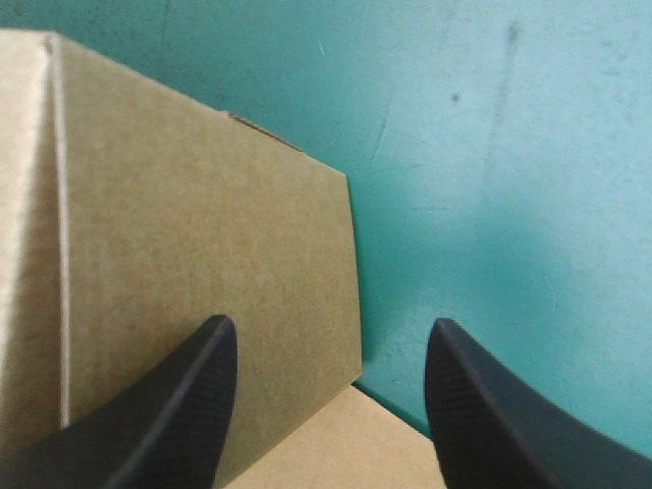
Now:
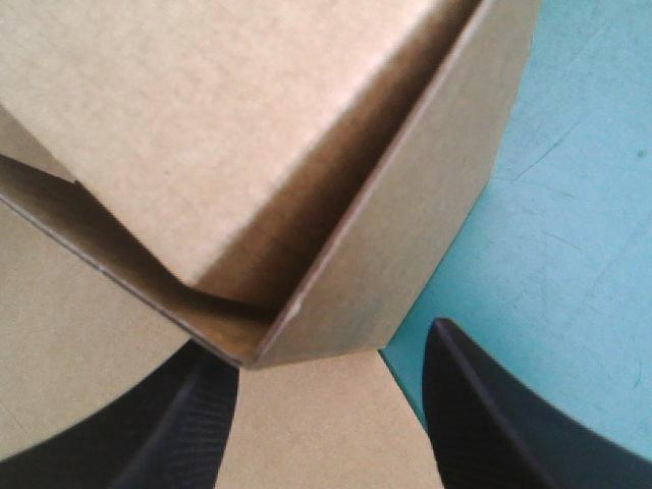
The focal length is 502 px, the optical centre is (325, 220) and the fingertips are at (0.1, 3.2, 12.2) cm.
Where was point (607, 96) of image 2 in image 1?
[404, 61]
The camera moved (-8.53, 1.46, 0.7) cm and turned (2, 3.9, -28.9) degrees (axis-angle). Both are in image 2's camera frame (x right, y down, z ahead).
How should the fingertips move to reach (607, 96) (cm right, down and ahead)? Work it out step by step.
Match in image 1: (404, 61)
Lens distortion: small
Corrected for the turn = (404, 61) rotated by (-2, -3.9, 28.9) degrees = (431, 129)
Disparity in x = 431 - 607 = -176 px
Pixels from centre = 431 - 325 = 106 px
Depth = (focal length * move right - pixels from centre * move ahead) / disparity = (502 * (-8.53) - 106 * 0.7) / (-176) = (-4282.06 - 74.2) / (-176) = -4356.26 / (-176) = 24.8 cm
Right of the camera ~ 13.8 cm
Down from the camera ~ -6.1 cm
From the fingertips = (right, down, depth) - fingertips = (13.8, -6.1, 24.8) - (0.1, 3.2, 12.2) = (13.7, -9.3, 12.6) cm
Would the fingertips close on that exact spot? no
